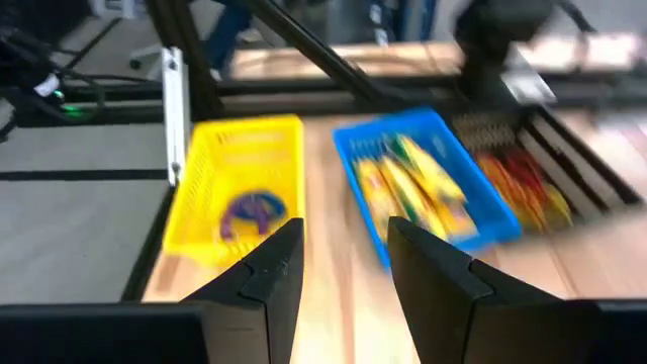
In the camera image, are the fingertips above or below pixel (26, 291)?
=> above
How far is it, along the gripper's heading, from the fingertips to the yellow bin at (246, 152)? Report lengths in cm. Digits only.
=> 25.9
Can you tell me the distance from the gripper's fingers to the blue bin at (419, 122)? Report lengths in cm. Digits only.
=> 26.0
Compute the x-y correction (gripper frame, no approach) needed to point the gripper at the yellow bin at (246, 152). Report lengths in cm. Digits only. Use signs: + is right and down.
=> [-9.6, 4.4]
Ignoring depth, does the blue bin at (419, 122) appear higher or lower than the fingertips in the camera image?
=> higher
